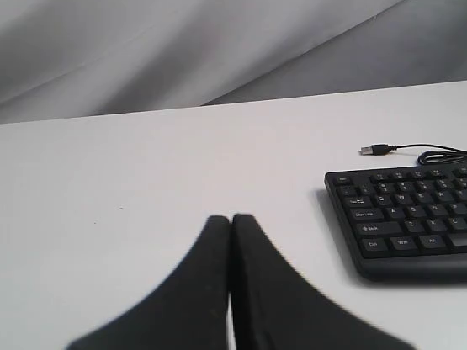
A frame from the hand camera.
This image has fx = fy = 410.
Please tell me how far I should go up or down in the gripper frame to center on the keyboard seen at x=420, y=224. 122 mm down.
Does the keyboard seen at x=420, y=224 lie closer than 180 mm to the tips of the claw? Nope.
